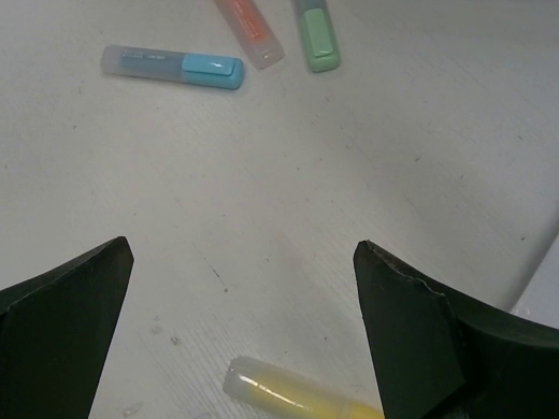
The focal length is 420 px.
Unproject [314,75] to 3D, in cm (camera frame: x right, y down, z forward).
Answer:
(2.6, -10.1, 31.8)

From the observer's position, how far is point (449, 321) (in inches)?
3.19

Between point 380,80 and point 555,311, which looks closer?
point 555,311

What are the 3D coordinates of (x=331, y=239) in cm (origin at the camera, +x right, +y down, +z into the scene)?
(3.5, 2.0, 28.6)

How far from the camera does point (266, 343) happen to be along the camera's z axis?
0.274 metres

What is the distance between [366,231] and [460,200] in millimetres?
65

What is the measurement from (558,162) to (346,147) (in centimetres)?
13.7

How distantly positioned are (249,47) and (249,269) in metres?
0.169

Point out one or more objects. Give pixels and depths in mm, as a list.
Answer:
- yellow highlighter (290, 396): 254 mm

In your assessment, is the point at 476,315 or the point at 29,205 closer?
the point at 476,315

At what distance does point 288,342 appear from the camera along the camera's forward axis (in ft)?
0.895

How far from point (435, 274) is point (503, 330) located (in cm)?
20.8

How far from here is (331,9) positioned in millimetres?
331

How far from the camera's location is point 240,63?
0.316 meters

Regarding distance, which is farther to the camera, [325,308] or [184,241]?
[184,241]

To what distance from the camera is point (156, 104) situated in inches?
12.95

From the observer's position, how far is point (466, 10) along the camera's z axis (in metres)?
0.316

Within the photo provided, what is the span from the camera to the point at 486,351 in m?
0.067
